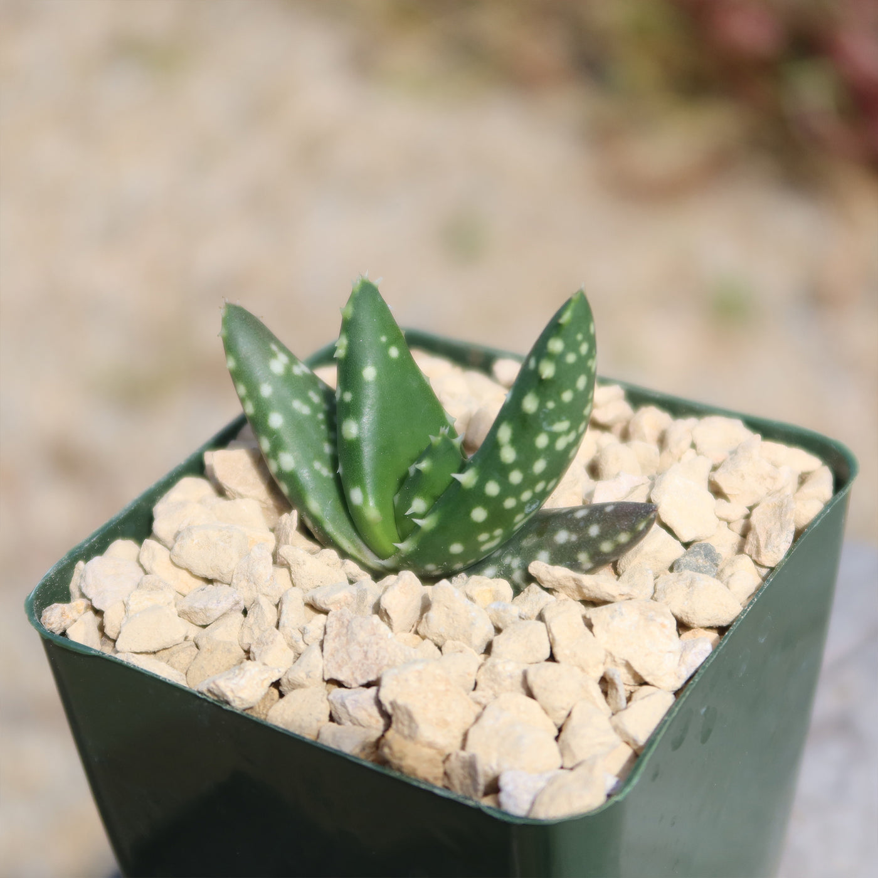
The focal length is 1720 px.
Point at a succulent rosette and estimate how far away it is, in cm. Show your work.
Location: (418, 454)
Endpoints: (235, 387), (653, 517)
Size in pixels = √((653 − 235)² + (517 − 387)²) = 438 px
Actual size ≈ 5.0 cm
Distance = focal length × actual size / size in pixels = 1720 × 5.0 / 438 = 19.6 cm
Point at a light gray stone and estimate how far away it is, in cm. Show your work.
Location: (426, 705)
Endpoints: (386, 671), (463, 737)
Size in pixels = √((463 − 386)² + (737 − 671)²) = 101 px
Actual size ≈ 1.0 cm
Distance = focal length × actual size / size in pixels = 1720 × 1.0 / 101 = 17.0 cm
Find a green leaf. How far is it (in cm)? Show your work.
Location: (515, 451)
Endpoints: (439, 572), (592, 320)
Size in pixels = √((592 − 439)² + (572 − 320)²) = 295 px
Actual size ≈ 3.1 cm
Distance = focal length × actual size / size in pixels = 1720 × 3.1 / 295 = 18.1 cm
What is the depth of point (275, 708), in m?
0.18
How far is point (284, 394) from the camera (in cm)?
20.1
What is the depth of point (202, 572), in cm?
20.3
